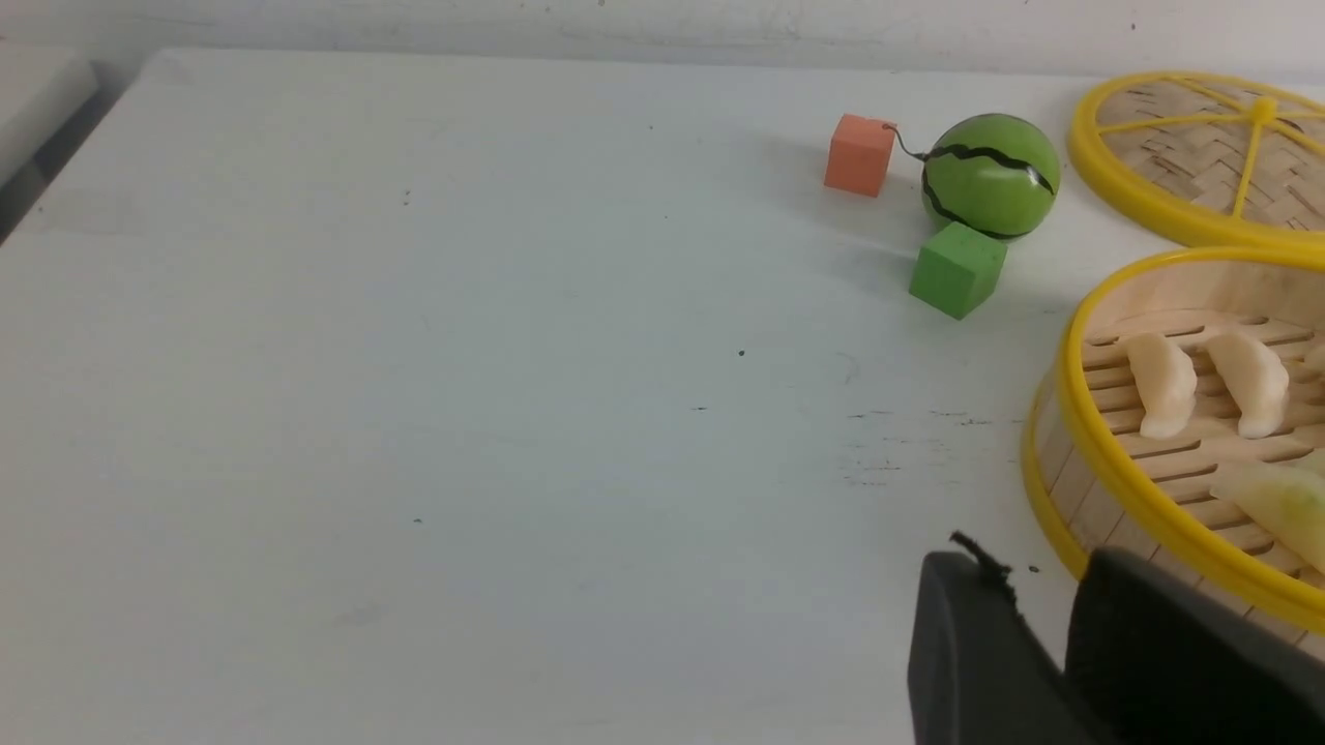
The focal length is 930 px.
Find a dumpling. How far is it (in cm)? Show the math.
Position in the image: (1161, 363)
Edge pixels: (1155, 333), (1174, 436)
Span in the image = √((1174 − 1155)² + (436 − 333)²) = 105 px
Real span ≈ 5.0 cm
Depth = focal length × real span ÷ span in the image = 930 × 5.0 ÷ 105 = 44.3 cm
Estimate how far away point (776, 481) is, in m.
0.432
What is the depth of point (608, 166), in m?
0.619
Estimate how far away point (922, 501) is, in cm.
42.7
